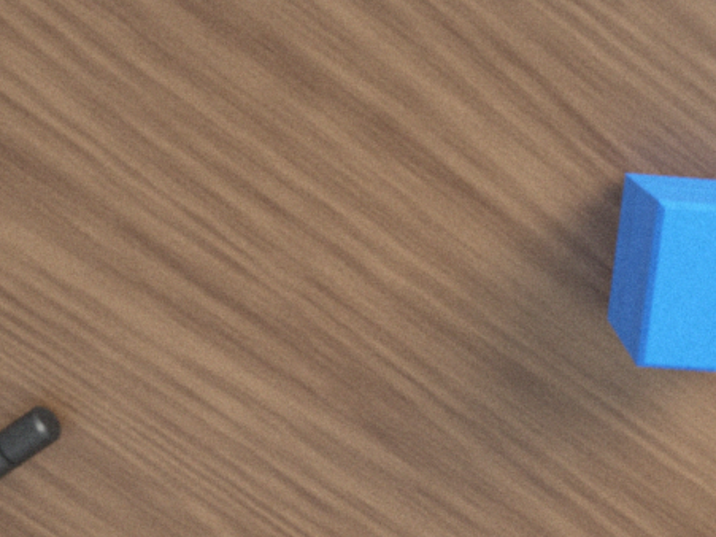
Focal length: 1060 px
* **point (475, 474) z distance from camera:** 27.2 centimeters
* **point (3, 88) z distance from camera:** 25.2 centimeters
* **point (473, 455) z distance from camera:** 27.1 centimeters
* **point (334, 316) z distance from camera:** 26.3 centimeters
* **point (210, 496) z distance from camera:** 27.7 centimeters
